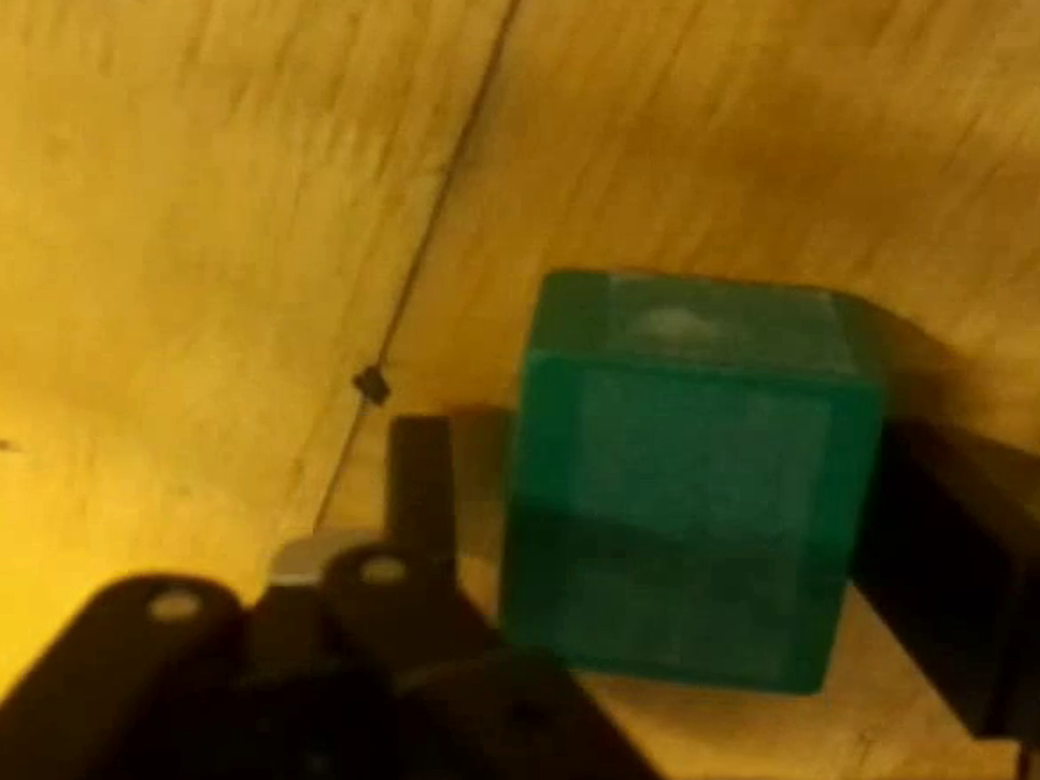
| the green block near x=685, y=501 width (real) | 3.8 centimetres |
